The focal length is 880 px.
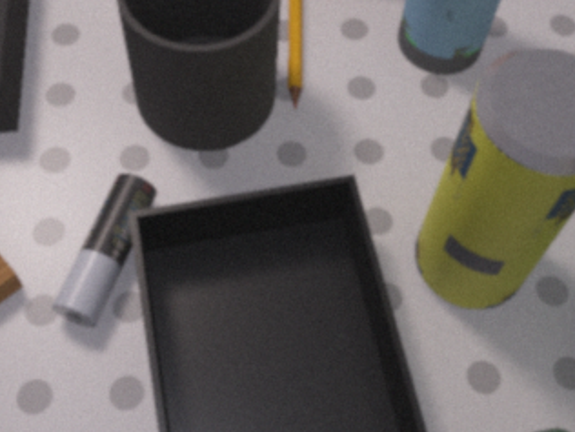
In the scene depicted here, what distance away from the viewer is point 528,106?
0.977ft

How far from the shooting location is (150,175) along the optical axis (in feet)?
1.418

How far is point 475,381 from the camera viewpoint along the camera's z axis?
1.288ft

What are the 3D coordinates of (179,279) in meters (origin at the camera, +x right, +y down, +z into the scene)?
(-0.050, 0.029, 0.405)

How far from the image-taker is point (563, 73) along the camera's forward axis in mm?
305

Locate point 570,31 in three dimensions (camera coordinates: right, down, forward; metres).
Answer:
(0.158, -0.103, 0.484)

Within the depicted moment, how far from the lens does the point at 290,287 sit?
15.97 inches

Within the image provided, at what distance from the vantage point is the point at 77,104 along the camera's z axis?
449mm

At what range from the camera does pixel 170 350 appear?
15.35 inches

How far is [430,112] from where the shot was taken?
1.497ft

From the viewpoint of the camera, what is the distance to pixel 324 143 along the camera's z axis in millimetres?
445
